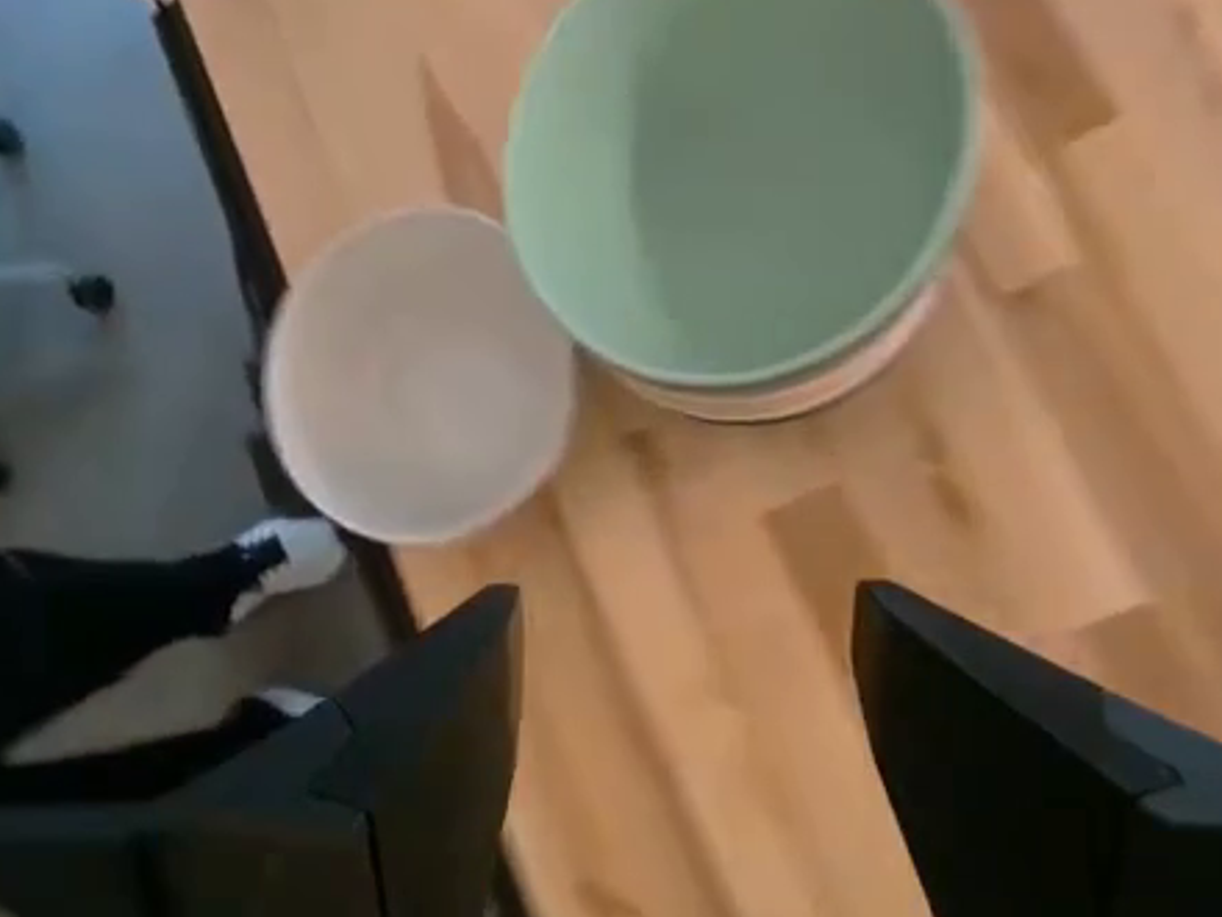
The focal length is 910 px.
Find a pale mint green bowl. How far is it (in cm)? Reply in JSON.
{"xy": [742, 145], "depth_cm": 33.4}
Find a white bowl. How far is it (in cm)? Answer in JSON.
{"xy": [420, 398], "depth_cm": 47.5}
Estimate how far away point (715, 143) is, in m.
0.337
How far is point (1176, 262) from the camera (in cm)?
38.5
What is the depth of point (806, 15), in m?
0.303
